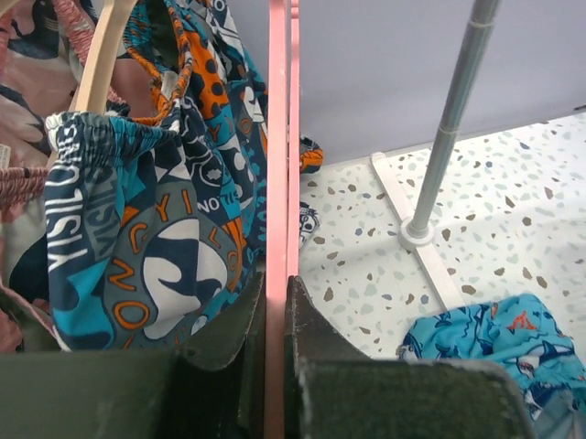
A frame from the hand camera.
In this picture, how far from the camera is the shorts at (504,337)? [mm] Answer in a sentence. The camera is separated from the shorts at (504,337) by 466 mm.
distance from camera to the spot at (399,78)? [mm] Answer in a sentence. Along the camera's viewing axis, the spot at (399,78) is 603 mm out.
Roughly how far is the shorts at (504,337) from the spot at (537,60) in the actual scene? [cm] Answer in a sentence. In the real scene, the shorts at (504,337) and the spot at (537,60) are separated by 49.3 cm, point to point.
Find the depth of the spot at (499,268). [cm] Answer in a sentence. Looking through the camera, the spot at (499,268) is about 57.0 cm away.
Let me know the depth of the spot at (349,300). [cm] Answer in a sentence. In this image, the depth of the spot at (349,300) is roughly 56.8 cm.
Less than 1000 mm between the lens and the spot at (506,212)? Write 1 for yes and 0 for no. 1
